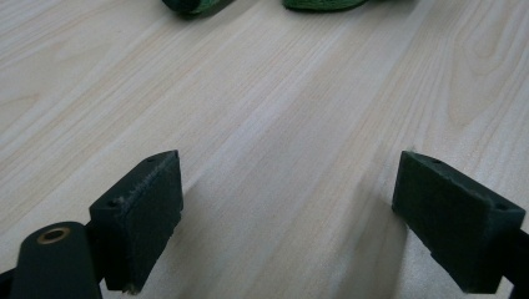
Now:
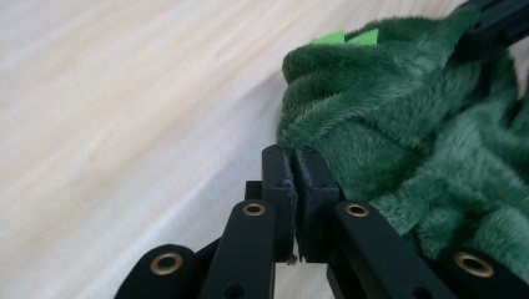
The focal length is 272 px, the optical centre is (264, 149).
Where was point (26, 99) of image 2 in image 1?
out of view
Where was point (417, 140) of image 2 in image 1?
out of view
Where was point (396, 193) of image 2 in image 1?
out of view
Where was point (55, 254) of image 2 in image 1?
out of view
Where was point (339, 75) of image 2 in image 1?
out of view
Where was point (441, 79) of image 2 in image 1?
out of view
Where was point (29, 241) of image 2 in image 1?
out of view
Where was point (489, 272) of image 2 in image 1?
on the gripper
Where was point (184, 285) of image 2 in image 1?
on the gripper
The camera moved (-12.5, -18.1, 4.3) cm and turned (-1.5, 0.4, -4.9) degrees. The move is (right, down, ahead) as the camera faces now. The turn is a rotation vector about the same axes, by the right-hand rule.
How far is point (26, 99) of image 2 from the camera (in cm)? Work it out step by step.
In image 1: out of view, so can't triangulate
Depth by eye ≈ 16.3 cm
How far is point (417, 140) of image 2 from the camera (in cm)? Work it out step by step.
In image 1: out of view, so can't triangulate
Depth by eye ≈ 12.8 cm
